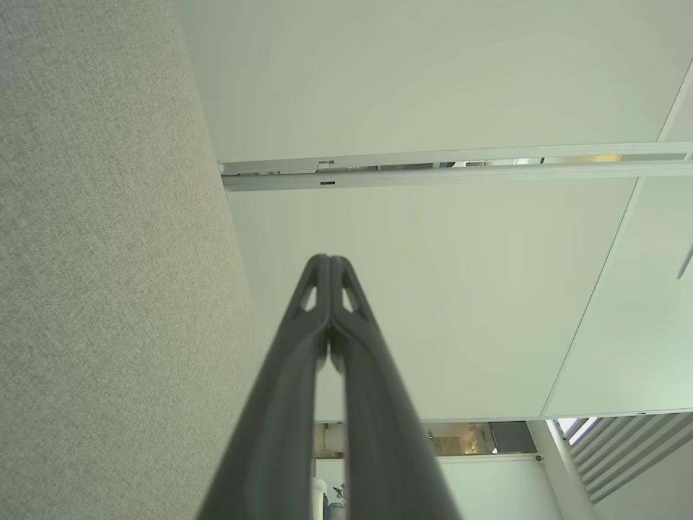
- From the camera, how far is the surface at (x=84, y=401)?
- Around 7.4 inches.
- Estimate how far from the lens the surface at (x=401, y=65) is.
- 26.2 inches.
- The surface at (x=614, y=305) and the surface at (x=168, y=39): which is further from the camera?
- The surface at (x=614, y=305) is further.
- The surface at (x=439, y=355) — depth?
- It's 45.7 inches away.
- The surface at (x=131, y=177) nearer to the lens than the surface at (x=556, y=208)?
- Yes
